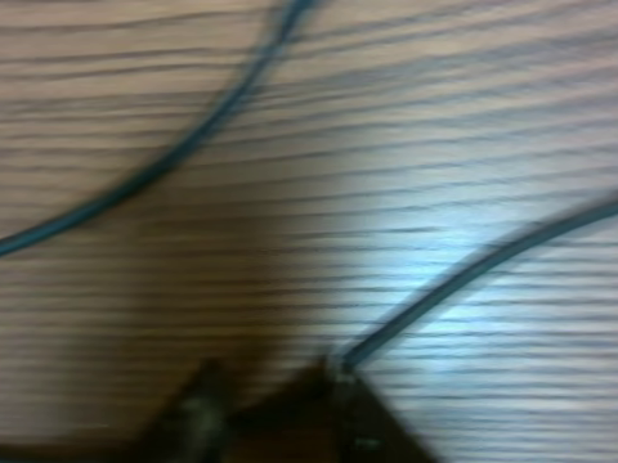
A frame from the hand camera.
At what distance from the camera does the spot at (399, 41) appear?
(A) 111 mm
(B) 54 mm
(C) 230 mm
(A) 111 mm
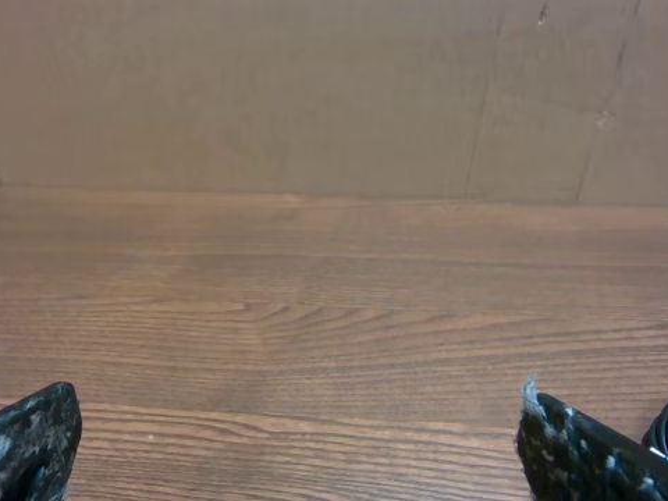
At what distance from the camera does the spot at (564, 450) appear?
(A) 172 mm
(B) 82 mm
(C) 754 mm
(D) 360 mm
(B) 82 mm
